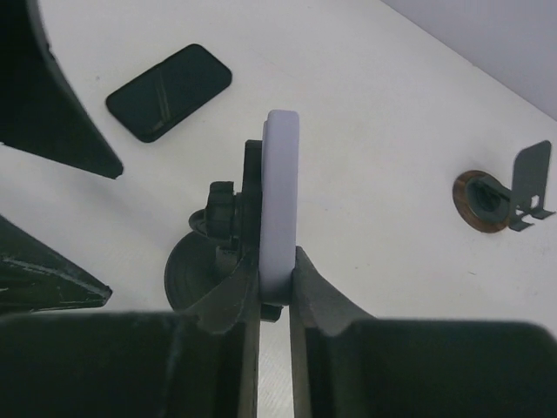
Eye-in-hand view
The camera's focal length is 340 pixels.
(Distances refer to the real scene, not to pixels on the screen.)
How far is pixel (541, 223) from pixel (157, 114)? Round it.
55 centimeters
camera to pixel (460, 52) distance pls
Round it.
58 centimeters
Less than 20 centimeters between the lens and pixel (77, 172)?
No
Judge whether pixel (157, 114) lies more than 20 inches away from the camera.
No
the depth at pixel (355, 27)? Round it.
54 centimeters
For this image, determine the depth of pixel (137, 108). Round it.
39 centimeters
